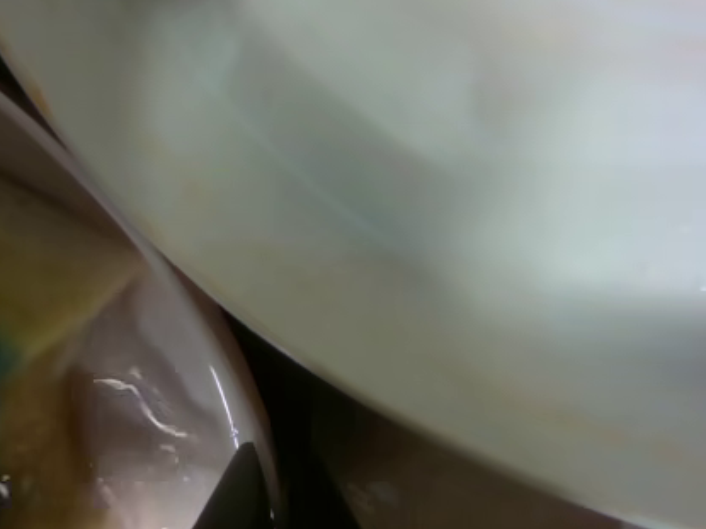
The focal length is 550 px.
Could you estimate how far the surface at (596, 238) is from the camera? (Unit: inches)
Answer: 3.1
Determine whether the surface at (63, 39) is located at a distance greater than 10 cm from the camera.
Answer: No.
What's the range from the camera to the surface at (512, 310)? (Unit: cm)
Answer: 8.5
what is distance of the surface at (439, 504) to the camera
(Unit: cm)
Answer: 9.8
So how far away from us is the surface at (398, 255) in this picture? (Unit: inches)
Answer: 3.3
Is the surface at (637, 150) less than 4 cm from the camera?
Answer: No.
